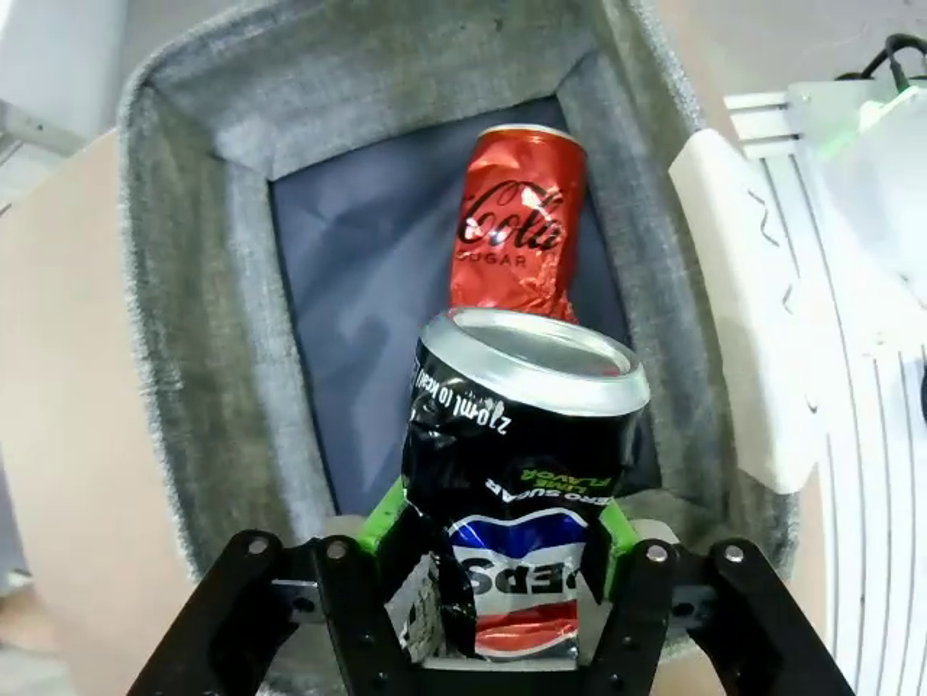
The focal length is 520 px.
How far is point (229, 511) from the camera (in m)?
0.203
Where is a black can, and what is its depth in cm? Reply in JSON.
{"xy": [522, 451], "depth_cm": 10.5}
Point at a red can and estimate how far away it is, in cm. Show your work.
Pixel: (514, 218)
Edge pixels: (460, 212), (576, 226)
Apparent size = √((576 − 460)² + (226 − 212)²) = 117 px
Actual size ≈ 4.9 cm
Depth = focal length × actual size ÷ apparent size = 520 × 4.9 ÷ 117 = 21.8 cm
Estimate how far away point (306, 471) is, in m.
0.253
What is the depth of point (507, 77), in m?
0.237
